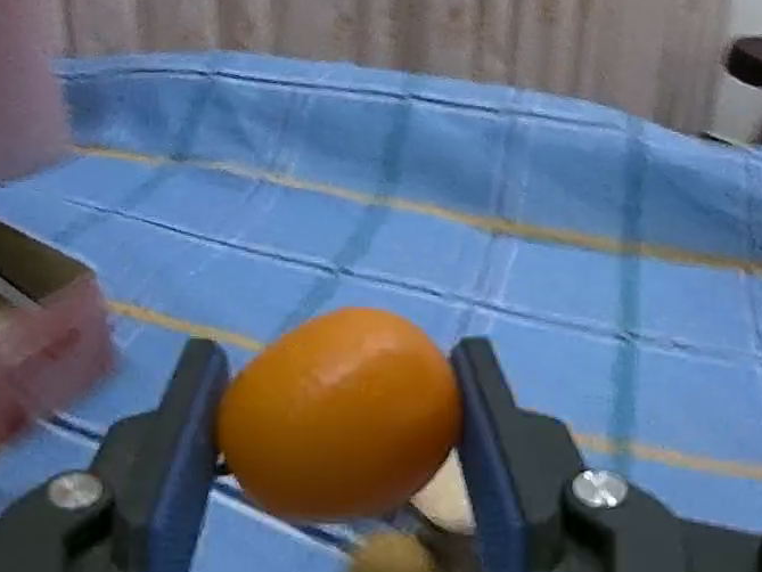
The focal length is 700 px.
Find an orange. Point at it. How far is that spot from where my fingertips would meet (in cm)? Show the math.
Where the fingertips would meet: pixel (338, 376), depth ≈ 12.9 cm
Orange: pixel (344, 414), depth ≈ 9.7 cm
Forward = object depth − fingertip depth = 9.7 − 12.9 = -3.2 cm
Right of the fingertips ≈ 0.1 cm
Down from the fingertips ≈ -0.3 cm
Straight-line distance = √(forward² + right² + down²) = √((-3.2)² + 0.1² + (-0.3)²) = 3.2 cm
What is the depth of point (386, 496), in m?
0.100
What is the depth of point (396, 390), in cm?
10.0
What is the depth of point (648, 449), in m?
0.246
